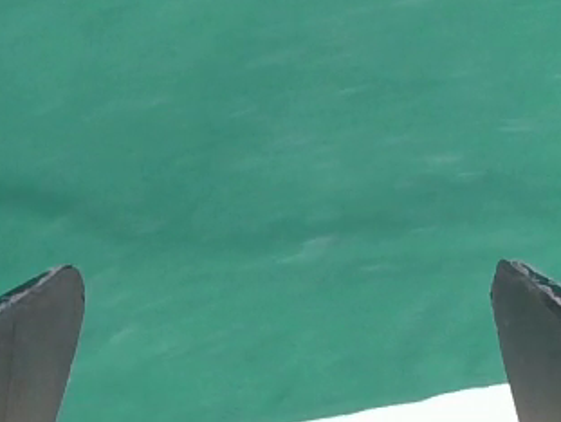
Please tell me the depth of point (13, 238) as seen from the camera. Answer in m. About 0.301 meters
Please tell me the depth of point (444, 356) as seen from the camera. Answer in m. About 0.377 meters
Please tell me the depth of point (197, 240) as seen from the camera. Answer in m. About 0.318 meters
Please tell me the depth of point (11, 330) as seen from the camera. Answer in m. About 0.117 meters
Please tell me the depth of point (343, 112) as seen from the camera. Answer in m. About 0.305 meters
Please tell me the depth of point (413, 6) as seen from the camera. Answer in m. About 0.290 meters
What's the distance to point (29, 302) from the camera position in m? About 0.125 meters
